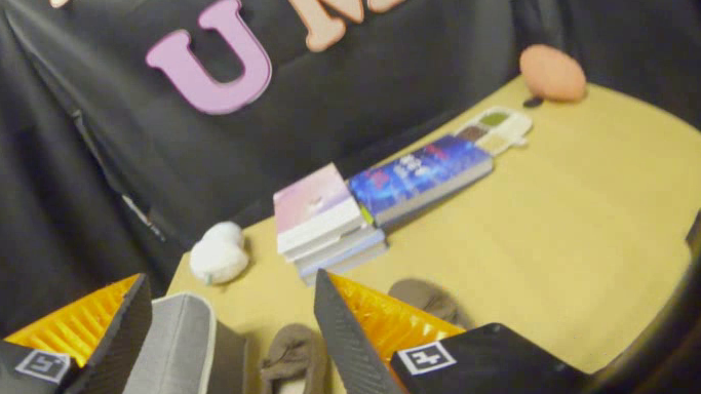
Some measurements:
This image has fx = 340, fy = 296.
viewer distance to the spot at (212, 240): 78.7 cm
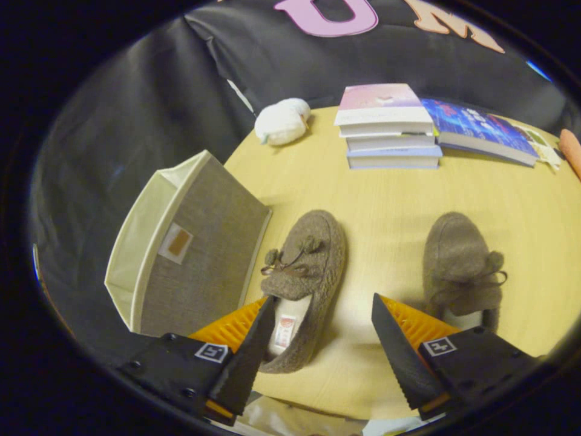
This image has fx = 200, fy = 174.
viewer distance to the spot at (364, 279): 22.7 cm
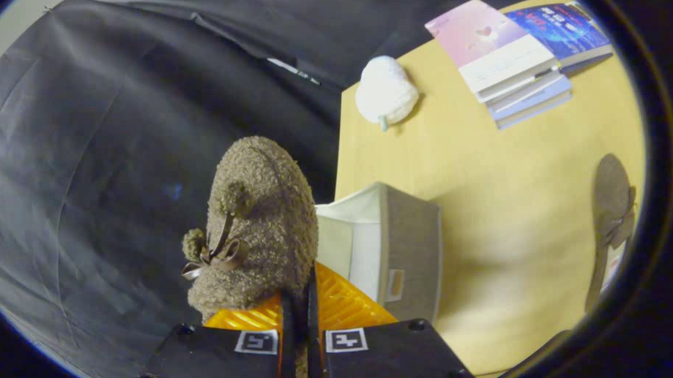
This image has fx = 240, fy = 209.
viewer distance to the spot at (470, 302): 27.4 cm
